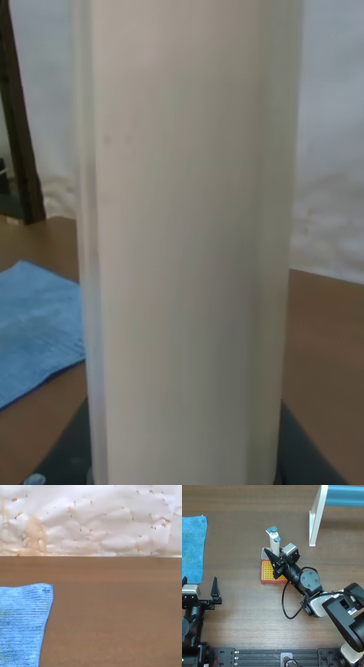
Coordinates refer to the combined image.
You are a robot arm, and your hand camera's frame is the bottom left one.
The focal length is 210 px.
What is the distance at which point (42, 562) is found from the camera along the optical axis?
1.856 feet

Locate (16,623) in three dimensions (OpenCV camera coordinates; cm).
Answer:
(-12.9, 8.3, 35.0)

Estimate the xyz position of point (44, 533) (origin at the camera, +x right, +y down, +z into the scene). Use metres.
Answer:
(-0.133, -0.121, 0.581)

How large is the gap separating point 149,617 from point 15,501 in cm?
44.1

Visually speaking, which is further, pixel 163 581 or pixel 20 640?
pixel 163 581

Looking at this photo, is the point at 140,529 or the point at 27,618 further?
the point at 140,529

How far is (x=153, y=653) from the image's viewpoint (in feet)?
1.03

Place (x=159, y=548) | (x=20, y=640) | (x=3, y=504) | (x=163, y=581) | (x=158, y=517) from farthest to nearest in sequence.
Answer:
1. (x=159, y=548)
2. (x=158, y=517)
3. (x=3, y=504)
4. (x=163, y=581)
5. (x=20, y=640)

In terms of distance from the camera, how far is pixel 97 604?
412 millimetres

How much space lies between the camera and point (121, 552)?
2.041ft

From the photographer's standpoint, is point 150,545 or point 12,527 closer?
point 12,527

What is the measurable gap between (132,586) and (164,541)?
0.22m

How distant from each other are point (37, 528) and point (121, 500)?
24.1cm

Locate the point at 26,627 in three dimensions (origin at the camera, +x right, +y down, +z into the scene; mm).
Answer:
(-110, 88, 342)

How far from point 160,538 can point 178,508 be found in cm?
8.8

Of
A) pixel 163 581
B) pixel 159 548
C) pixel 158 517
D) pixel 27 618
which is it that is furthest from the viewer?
pixel 159 548

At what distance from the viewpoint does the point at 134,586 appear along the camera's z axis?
48.0cm

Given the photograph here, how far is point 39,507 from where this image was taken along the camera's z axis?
1.805 ft

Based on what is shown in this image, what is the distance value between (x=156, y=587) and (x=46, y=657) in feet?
0.98

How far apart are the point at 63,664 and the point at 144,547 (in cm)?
43.8

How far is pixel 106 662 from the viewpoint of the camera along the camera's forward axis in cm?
29.4

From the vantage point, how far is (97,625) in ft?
1.18

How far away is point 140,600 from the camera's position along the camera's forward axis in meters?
0.43
